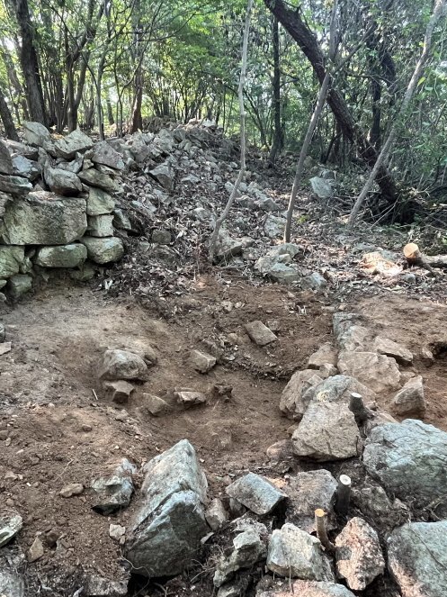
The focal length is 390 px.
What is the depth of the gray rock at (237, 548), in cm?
198.9
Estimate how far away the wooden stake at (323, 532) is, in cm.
199.9
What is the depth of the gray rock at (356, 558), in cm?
197.1
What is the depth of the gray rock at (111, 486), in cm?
239.1
